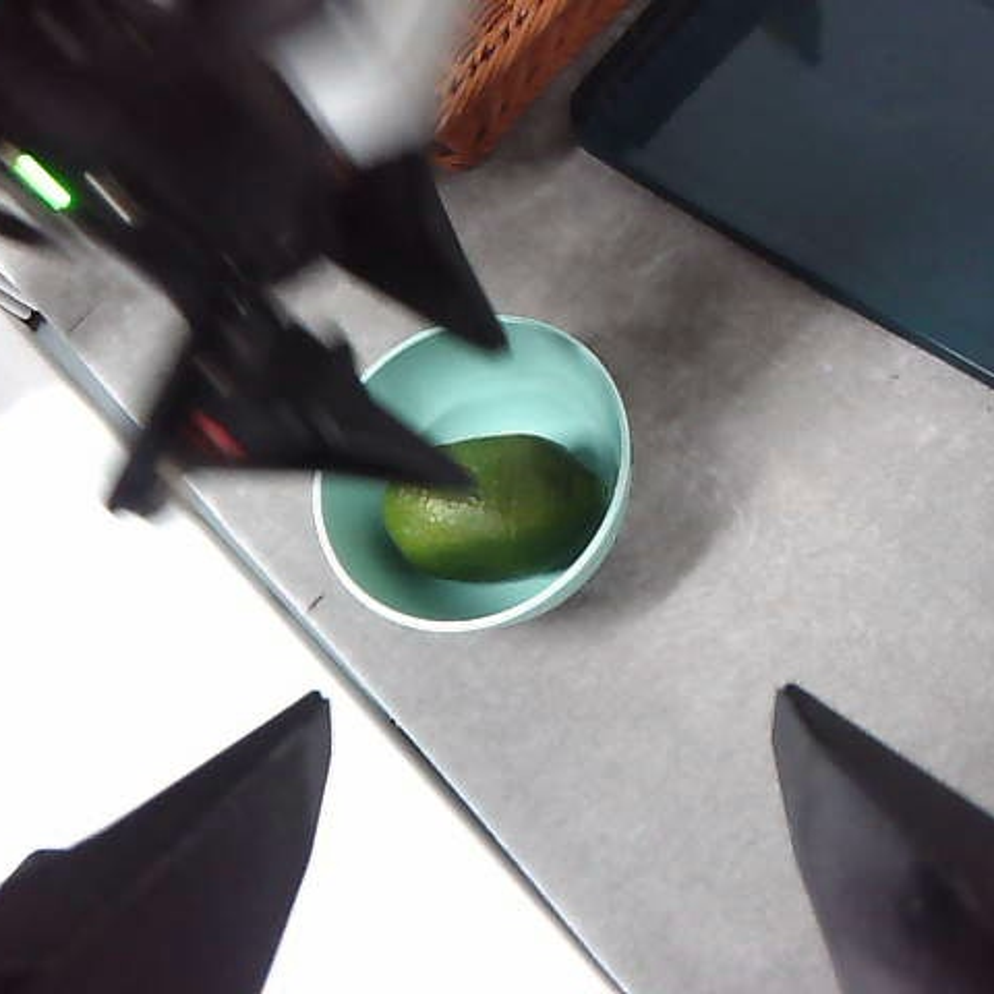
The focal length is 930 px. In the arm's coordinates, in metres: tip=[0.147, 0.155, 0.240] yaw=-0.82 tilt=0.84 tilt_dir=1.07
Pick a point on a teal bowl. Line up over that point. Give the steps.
Teal bowl: at (545, 388)
Where the gripper would land: (763, 831)
Error right in the image ~ -0.065 m
Error up in the image ~ 0.160 m
Image right, in the arm's axes = (cos(yaw), sin(yaw)) = (cos(-0.82), sin(-0.82)) = (0.682, -0.731)
Image up, in the arm's axes = (-sin(yaw), cos(yaw)) = (0.731, 0.682)
Move = error right * image right + error up * image up = -0.065 * (0.682, -0.731) + 0.160 * (0.731, 0.682) = (0.073, 0.157) m
New position = tip + move = (0.147, 0.155) + (0.073, 0.157) = (0.220, 0.312) m
Length of the move = sqrt(0.073**2 + 0.157**2) = 0.173 m
Lined up before the move (within 0.02 m)? 0.173 >= 0.02, so no
